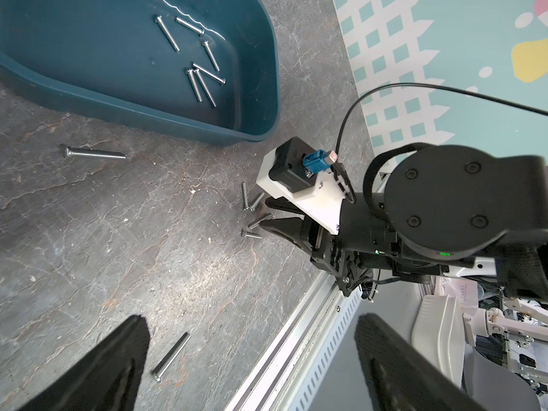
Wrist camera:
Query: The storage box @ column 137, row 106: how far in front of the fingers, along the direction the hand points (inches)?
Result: ~4.1 in
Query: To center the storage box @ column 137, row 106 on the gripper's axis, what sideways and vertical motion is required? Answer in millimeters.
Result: 76 mm to the left and 70 mm up
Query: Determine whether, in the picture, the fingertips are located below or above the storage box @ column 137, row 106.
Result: below
